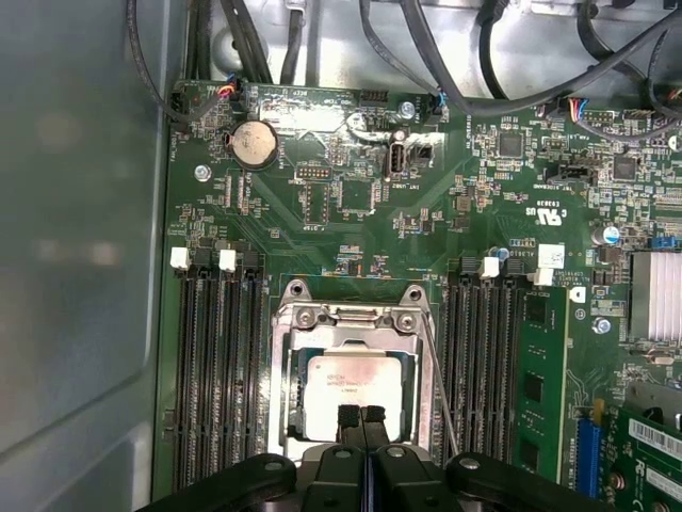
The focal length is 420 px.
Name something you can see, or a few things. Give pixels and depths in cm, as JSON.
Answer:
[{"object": "cpu cover", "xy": [357, 317], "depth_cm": 19.3}]

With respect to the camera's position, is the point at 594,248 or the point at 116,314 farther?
the point at 594,248

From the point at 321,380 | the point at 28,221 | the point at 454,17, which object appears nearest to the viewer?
the point at 28,221

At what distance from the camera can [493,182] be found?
203mm

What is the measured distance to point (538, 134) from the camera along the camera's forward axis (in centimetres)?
20.4

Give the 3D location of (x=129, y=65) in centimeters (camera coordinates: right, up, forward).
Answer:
(-7.9, 7.4, 15.8)

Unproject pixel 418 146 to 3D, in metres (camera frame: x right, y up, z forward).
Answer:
(0.037, 0.053, 0.197)

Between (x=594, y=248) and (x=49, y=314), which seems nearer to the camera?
(x=49, y=314)

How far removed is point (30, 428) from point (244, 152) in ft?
0.426

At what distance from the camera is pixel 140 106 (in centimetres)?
16.9

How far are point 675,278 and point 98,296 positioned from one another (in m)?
0.245

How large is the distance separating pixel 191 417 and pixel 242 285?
0.066 m

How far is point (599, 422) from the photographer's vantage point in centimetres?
19.4

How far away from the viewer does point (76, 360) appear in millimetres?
133

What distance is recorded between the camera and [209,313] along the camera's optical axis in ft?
0.635

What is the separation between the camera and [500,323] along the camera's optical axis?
0.650ft

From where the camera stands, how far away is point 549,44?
0.219 metres

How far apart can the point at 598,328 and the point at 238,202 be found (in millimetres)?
182
